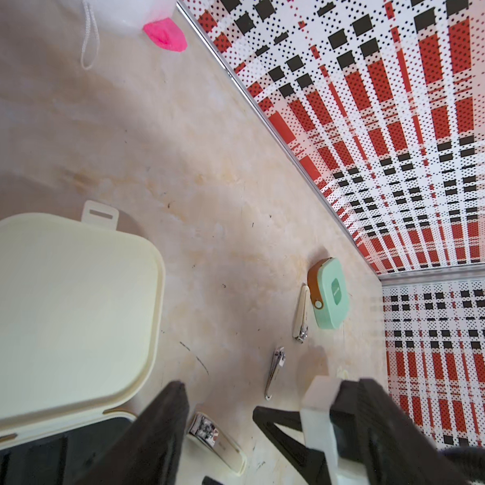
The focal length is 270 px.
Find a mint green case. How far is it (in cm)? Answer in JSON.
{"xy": [332, 314], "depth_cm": 46.6}
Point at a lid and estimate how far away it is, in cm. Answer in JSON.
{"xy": [49, 351], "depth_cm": 15.1}
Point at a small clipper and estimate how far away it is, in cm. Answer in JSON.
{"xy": [205, 431], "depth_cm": 23.7}
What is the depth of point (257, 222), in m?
0.37
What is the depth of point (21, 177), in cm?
16.7
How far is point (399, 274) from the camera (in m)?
0.93
